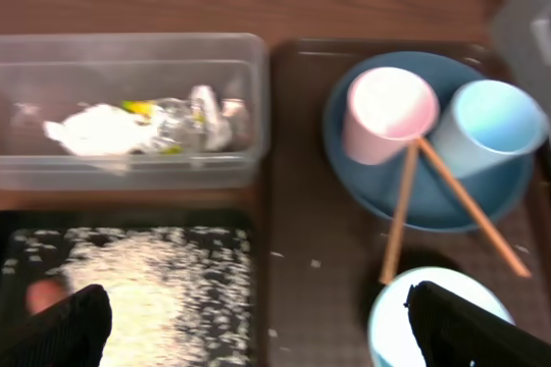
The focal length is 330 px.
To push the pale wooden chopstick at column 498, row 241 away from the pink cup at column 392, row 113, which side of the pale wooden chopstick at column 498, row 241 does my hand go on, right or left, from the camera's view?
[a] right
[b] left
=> [b] left
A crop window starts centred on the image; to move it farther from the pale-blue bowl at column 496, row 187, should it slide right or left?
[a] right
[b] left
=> [b] left
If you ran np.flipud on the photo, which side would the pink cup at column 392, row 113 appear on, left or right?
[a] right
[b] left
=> [a] right
